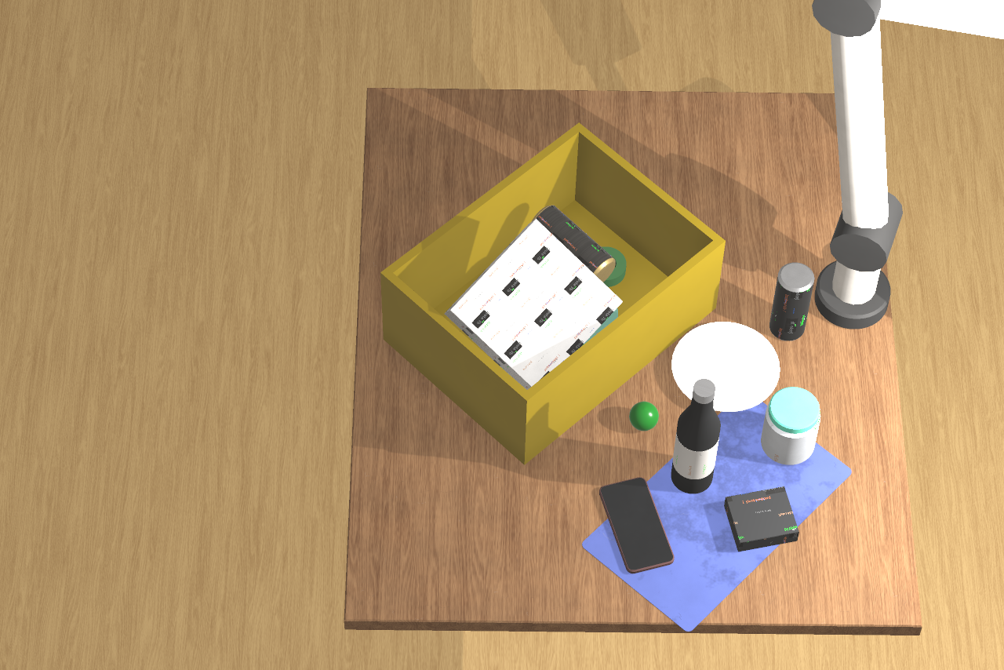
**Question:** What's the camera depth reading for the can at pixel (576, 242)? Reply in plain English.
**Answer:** From where the picture was taken, the can at pixel (576, 242) is about 3.82 metres away.

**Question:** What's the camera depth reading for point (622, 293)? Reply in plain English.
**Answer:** From where the picture was taken, point (622, 293) is about 3.91 metres away.

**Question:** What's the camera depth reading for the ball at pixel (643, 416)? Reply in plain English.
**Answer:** From where the picture was taken, the ball at pixel (643, 416) is about 3.74 metres away.

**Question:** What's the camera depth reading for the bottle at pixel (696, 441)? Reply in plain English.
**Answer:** From where the picture was taken, the bottle at pixel (696, 441) is about 3.60 metres away.

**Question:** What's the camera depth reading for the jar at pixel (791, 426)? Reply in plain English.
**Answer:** From where the picture was taken, the jar at pixel (791, 426) is about 3.67 metres away.

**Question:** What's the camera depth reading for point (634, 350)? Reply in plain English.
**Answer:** From where the picture was taken, point (634, 350) is about 3.77 metres away.

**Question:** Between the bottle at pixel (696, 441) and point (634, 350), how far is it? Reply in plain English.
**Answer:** Point (634, 350) and the bottle at pixel (696, 441) are 0.22 metres apart.

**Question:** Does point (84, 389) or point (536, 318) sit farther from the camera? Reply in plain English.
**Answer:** Between point (84, 389) and point (536, 318), the one lying at greater depth is point (84, 389).

